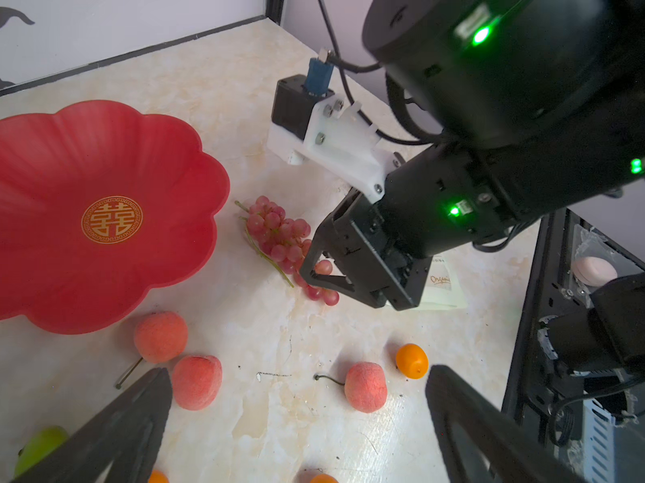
In a right-to-left scan of the image, is the gold emblem met before or after the midpoint?
after
Taking x to grow rightward, would the offset dx = x_centre - x_object for the gold emblem be positive or negative?
positive
